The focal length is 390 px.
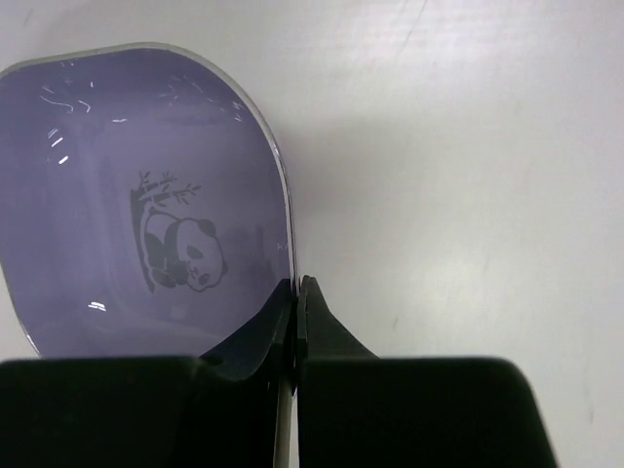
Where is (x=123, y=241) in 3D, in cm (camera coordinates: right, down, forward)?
(-9.2, 0.2, 18.6)

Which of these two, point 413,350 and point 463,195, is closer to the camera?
point 463,195

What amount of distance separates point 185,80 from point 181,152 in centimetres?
3.0

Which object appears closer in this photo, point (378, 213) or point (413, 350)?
point (378, 213)

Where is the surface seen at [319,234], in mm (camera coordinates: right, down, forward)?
(3, -1, 192)

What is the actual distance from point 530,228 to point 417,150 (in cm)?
6.6

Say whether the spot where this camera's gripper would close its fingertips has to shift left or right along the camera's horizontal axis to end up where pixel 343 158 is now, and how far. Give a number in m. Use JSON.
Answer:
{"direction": "right", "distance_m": 0.019}

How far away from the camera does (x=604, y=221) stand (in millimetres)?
177

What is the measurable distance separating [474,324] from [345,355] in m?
0.15

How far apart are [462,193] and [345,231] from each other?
5.8 centimetres

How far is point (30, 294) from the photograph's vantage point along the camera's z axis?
176 millimetres

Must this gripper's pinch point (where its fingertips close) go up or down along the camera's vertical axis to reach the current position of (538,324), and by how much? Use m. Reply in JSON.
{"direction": "down", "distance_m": 0.025}

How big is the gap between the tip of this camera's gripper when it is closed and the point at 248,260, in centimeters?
4.3

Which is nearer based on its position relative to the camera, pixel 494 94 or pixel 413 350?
pixel 494 94

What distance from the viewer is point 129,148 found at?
17.3 centimetres

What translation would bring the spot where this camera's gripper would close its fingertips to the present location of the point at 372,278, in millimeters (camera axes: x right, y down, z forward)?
(35, 2, 48)

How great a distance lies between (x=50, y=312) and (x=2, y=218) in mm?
47

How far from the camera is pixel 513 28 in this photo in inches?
6.12

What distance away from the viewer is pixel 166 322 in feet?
0.64

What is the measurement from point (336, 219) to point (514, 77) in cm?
9.8

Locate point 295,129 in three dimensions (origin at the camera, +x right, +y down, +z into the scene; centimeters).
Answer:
(-0.8, -4.9, 17.6)

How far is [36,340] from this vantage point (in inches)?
7.00

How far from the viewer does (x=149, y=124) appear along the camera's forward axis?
0.556 feet

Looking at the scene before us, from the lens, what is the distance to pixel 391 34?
16.0cm

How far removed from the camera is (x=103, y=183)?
7.04 inches
